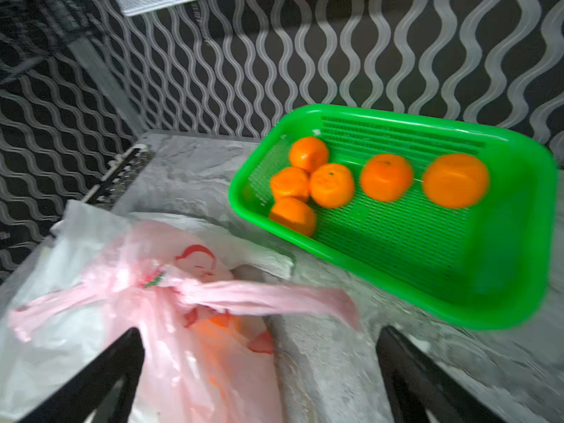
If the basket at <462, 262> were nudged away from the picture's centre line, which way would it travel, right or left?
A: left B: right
B
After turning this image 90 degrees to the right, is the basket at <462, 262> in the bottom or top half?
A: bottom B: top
A
